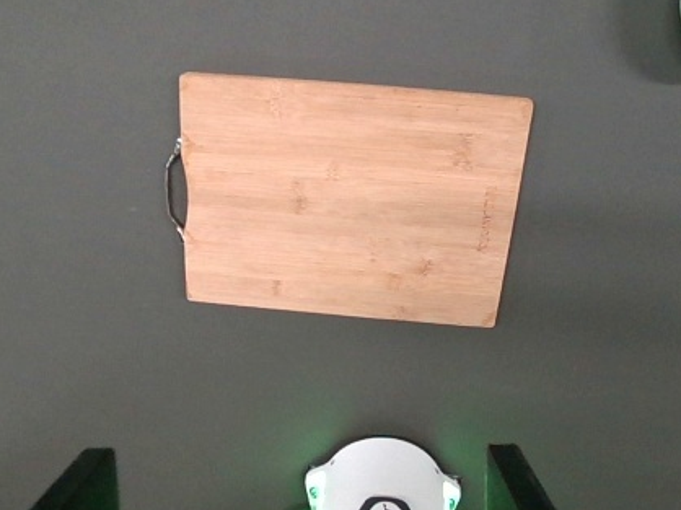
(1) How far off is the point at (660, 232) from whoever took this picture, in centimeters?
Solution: The point at (660, 232) sits about 62.6cm away.
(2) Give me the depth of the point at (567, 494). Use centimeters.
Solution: The point at (567, 494) sits about 75.5cm away.
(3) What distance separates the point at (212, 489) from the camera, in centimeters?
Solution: About 79.1cm.
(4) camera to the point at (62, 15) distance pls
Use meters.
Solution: About 0.587m.
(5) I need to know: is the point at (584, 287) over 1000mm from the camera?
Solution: no
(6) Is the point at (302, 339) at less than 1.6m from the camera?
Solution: yes
